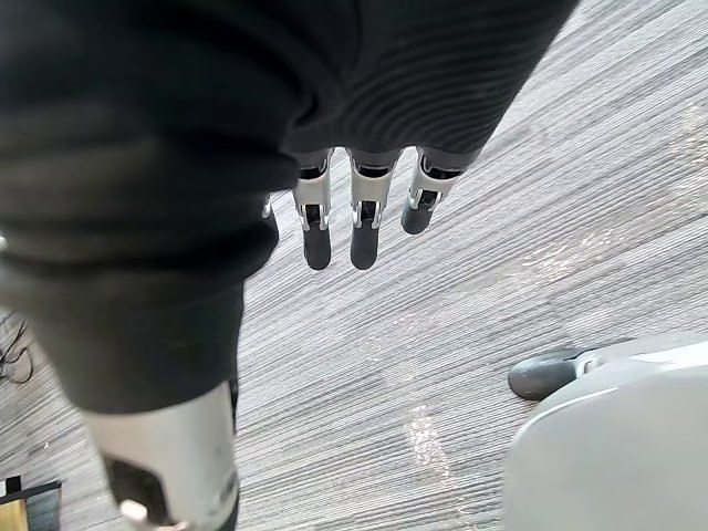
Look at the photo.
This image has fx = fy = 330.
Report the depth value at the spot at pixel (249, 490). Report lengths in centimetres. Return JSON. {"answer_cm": 75.2}
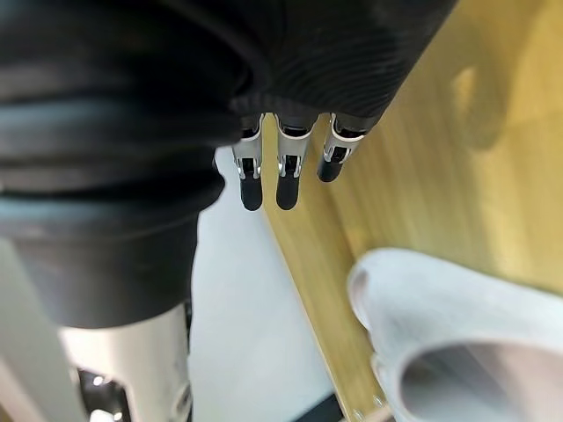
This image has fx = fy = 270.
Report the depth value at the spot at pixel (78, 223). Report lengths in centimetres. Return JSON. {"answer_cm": 4.4}
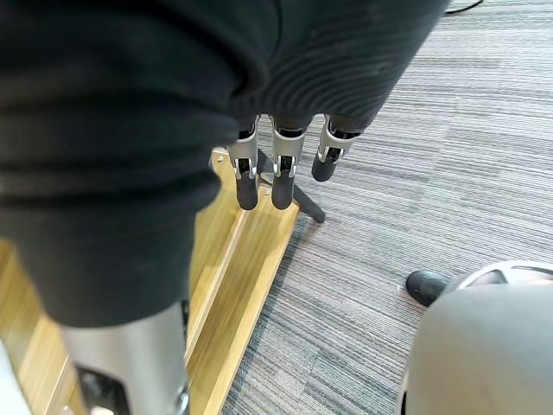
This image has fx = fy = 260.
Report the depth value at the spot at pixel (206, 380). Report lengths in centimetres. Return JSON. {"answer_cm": 54.0}
